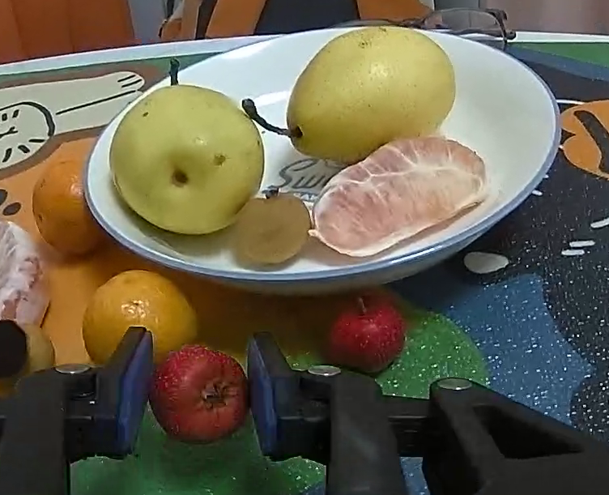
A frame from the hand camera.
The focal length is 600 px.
Operator: Does the small red fruit located at 201,392 sit beyond the 26 centimeters mark from the camera?
A. No B. Yes
Robot: A
Operator: At what distance from the camera does the surface at 381,269 appear?
A. 17.8 centimeters B. 8.2 centimeters C. 3.8 centimeters
Robot: A
Operator: What is the direct line distance between the small red fruit located at 201,392 and the surface at 225,104?
A. 13.5 centimeters B. 7.9 centimeters
Robot: A
Operator: I'd like the distance from the camera to the surface at 469,216.
A. 23.2 centimeters B. 54.0 centimeters C. 35.4 centimeters
Robot: A
Operator: Can you estimate how far the surface at 362,9 is from the surface at 42,210?
A. 104.0 centimeters B. 32.0 centimeters C. 47.4 centimeters D. 70.2 centimeters
Robot: C
Operator: At what distance from the camera does the surface at 463,198 appear?
A. 23.3 centimeters B. 46.1 centimeters
Robot: A
Operator: Now determine: the surface at 362,9 or the surface at 42,210, which is farther from the camera?
A. the surface at 362,9 B. the surface at 42,210
Robot: A
